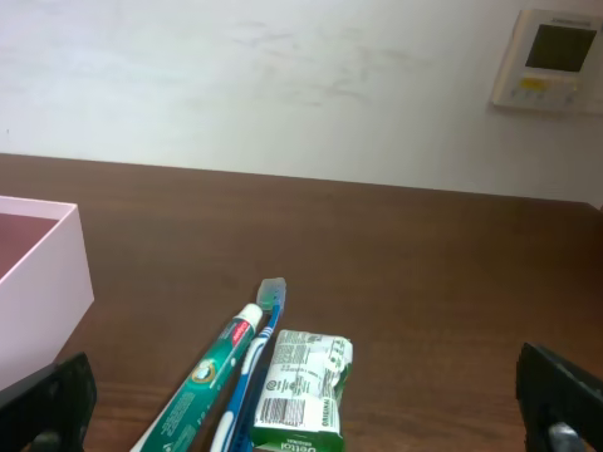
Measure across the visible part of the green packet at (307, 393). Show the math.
Real size ~ 4.9 cm
Edges: (263, 389), (340, 396)
Size in pixels = sqrt((340 - 263)**2 + (396 - 389)**2) = 77 px
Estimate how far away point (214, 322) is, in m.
0.343
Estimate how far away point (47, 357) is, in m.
0.278
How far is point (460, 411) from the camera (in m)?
0.292
